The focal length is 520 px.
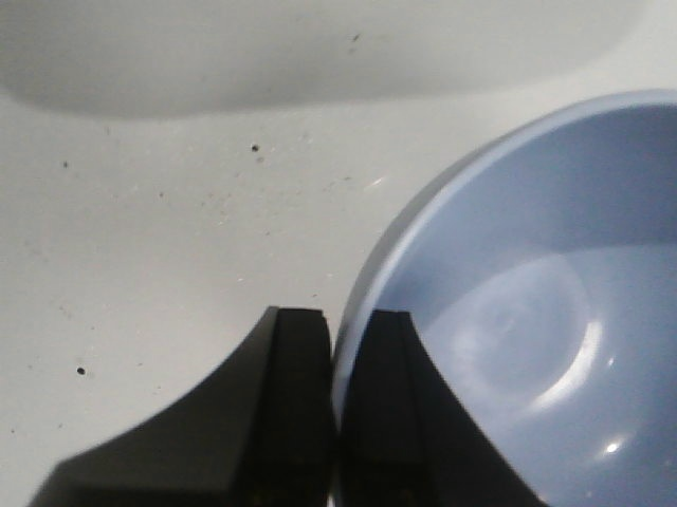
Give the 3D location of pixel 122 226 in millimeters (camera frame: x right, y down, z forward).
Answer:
(-86, -1, 206)

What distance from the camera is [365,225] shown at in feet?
0.680

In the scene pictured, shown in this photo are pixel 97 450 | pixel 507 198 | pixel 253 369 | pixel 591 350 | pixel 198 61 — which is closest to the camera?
pixel 97 450

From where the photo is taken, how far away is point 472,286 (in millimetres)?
149

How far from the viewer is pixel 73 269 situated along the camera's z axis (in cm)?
20.6

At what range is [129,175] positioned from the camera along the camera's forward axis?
0.670ft

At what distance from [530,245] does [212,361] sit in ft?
0.436

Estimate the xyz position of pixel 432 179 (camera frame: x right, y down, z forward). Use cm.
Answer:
(3.7, -2.0, 20.5)

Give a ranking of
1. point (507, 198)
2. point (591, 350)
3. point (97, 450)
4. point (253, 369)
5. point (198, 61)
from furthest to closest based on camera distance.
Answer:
point (198, 61), point (591, 350), point (507, 198), point (253, 369), point (97, 450)

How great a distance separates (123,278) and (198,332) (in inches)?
1.44

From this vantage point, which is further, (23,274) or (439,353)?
(23,274)

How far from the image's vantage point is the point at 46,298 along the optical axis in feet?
0.678

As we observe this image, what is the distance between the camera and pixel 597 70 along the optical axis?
205mm

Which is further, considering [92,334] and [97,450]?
[92,334]

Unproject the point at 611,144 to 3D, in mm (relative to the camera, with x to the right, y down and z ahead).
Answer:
(67, -21, 129)

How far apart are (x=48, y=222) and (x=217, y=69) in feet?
0.293

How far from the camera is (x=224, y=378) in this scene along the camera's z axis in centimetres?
8.6

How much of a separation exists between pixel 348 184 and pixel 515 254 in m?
0.079

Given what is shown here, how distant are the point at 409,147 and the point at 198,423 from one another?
15.2 centimetres

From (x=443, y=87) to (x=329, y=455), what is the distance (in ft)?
0.532

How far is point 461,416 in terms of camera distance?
82 mm

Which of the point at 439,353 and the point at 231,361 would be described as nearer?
the point at 231,361

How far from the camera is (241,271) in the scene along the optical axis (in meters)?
0.209
